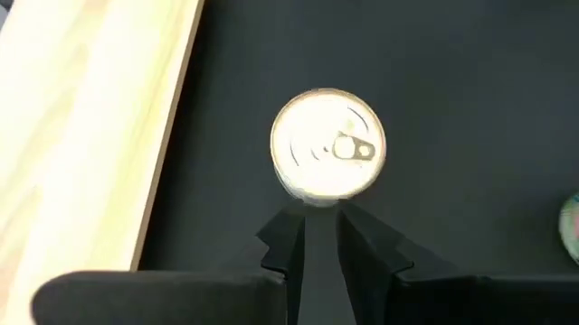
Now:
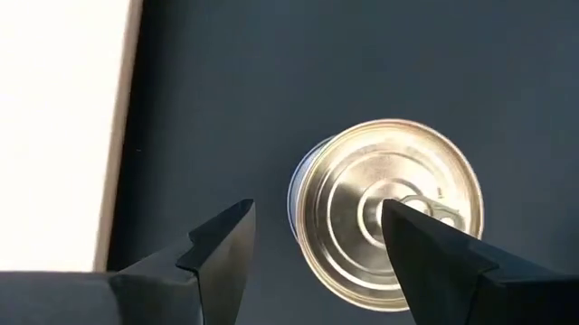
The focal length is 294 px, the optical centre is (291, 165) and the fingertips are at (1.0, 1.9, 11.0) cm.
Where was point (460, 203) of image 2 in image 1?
[373, 135]
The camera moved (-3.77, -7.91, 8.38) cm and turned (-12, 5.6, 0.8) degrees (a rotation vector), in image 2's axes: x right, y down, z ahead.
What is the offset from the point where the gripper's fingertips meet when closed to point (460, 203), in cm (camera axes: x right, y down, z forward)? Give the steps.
In image 1: (373, 135)
Lens distortion: small
With the camera's turn undone = (373, 135) rotated by (12, -5.6, -0.8) degrees = (345, 71)
Disparity in y = 71 - 203 = -132 px
Pixels from centre = 71 - 165 = -94 px
Depth = (focal length * move down - pixels from centre * move ahead) / disparity = (294 * (-7.91) - (-94) * 8.38) / (-132) = (-2325.54 - (-787.72)) / (-132) = -1537.82 / (-132) = 11.7 cm
Right of the camera = (x - centre x) * depth / focal length = (460 - 291) * 11.7 / 294 = 6.7 cm
Down from the camera = (y - centre y) * depth / focal length = (203 - 165) * 11.7 / 294 = 1.5 cm
Offset = (right, down, depth) - fingertips = (6.7, 1.5, 11.7) - (1.0, 1.9, 11.0) = (5.7, -0.4, 0.7) cm
Between the fingers? no
